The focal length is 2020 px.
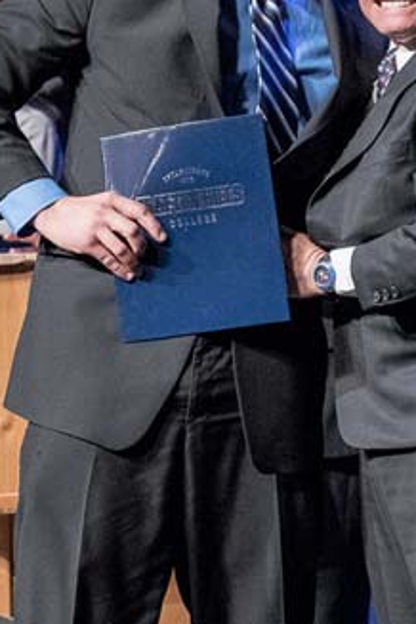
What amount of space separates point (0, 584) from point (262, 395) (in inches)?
35.3

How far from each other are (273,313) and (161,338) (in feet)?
0.52

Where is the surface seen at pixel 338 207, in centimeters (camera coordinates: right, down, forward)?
(17, -14, 267)

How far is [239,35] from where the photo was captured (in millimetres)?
2746

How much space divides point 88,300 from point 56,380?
0.38 ft

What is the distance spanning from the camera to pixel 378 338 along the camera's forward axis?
2.67 meters

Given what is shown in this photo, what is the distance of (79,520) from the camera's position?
8.79 feet

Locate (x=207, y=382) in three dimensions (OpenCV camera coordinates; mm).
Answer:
(-1, 94, 2705)

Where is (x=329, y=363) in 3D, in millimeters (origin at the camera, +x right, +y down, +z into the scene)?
(172, 73, 2871)

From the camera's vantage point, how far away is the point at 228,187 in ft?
8.39

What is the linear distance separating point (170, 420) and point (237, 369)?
0.11 meters

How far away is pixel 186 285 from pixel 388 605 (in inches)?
21.7

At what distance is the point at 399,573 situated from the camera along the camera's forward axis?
274 centimetres

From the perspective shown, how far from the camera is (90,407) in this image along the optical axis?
2678 millimetres

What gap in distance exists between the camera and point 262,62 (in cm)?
273

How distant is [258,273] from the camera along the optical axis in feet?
8.42

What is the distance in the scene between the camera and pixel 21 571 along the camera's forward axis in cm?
274

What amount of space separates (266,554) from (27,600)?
0.34m
